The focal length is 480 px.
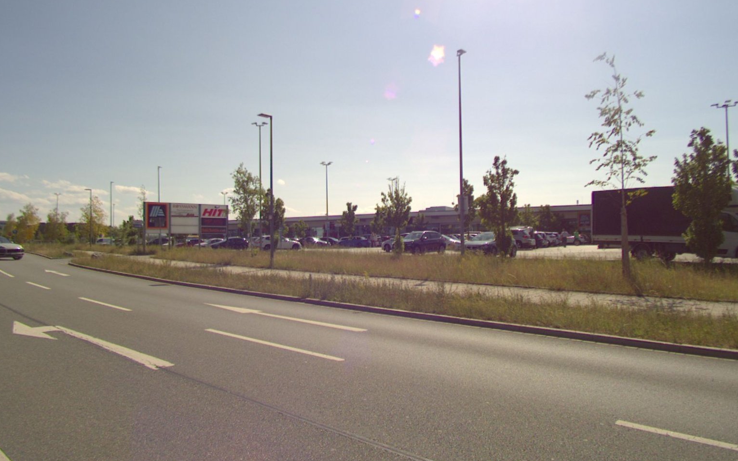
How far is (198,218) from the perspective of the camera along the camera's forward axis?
44.6m

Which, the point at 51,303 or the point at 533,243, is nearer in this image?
the point at 51,303

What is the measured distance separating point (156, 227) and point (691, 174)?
38.9 metres

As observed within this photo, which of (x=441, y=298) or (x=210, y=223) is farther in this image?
(x=210, y=223)

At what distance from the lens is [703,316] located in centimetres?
871

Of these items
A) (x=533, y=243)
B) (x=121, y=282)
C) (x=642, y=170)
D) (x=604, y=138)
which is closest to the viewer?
(x=642, y=170)

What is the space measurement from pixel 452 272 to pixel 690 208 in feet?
31.2

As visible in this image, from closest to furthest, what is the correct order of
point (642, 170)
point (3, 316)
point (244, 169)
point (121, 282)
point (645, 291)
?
1. point (3, 316)
2. point (645, 291)
3. point (642, 170)
4. point (121, 282)
5. point (244, 169)

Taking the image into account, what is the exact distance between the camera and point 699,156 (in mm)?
18580

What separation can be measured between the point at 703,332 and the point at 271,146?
18662 mm

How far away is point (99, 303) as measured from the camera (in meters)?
10.9

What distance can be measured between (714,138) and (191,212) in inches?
1534

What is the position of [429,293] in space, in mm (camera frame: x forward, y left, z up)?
(12318, -1506, -1550)

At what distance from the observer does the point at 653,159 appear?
14596 millimetres

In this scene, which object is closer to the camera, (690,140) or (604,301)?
(604,301)

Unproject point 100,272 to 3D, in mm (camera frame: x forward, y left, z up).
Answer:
(22080, 12812, -1975)

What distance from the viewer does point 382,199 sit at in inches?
1073

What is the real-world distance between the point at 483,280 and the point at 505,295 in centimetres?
293

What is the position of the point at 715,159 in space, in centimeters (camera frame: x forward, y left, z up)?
(1855, -1262, 254)

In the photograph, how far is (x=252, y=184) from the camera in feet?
91.7

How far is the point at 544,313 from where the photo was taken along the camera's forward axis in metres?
9.60

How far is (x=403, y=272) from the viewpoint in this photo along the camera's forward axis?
16.9 meters

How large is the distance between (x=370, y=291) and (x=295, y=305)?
1984mm
